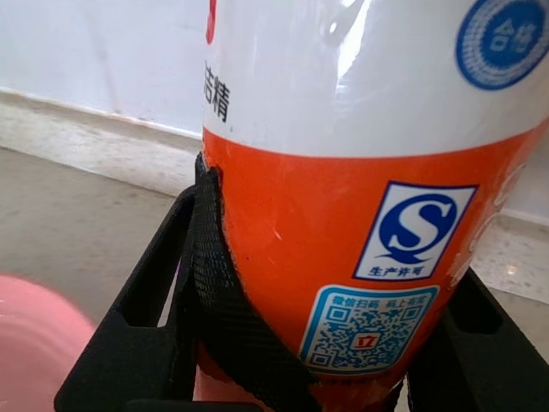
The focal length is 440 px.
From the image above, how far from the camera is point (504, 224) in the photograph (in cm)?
22.6

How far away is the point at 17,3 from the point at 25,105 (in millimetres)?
82

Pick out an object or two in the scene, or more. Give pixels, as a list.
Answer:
- orange bottle (361, 172)

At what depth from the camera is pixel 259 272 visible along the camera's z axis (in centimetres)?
6.9

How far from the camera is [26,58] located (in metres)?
0.288

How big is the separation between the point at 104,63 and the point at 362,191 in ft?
0.842

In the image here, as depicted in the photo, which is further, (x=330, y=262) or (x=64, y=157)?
(x=64, y=157)

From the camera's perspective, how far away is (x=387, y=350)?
7.5 centimetres

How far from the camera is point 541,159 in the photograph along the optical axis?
202 mm

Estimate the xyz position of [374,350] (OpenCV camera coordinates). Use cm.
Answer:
(1.7, 2.4, 7.4)

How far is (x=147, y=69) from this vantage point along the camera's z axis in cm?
26.2

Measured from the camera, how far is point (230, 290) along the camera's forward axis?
74mm

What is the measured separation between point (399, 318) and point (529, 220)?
7.27 inches

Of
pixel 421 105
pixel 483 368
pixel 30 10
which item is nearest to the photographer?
pixel 421 105

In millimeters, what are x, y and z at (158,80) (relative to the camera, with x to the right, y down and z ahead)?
(-71, -77, 266)

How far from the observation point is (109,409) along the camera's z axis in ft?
0.207

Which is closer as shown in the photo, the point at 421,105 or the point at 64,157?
the point at 421,105

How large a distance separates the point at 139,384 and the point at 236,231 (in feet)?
0.094
